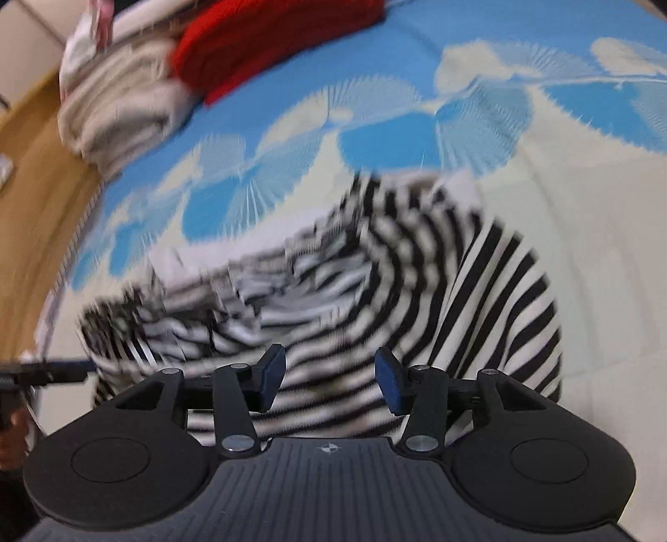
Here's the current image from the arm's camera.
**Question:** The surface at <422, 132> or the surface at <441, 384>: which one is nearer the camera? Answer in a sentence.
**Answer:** Weighing the surface at <422, 132> against the surface at <441, 384> for camera distance, the nearer is the surface at <441, 384>.

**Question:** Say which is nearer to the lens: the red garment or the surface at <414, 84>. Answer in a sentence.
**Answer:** Weighing the red garment against the surface at <414, 84> for camera distance, the nearer is the surface at <414, 84>.

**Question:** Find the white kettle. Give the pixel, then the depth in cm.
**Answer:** I don't see the white kettle anywhere in the frame.

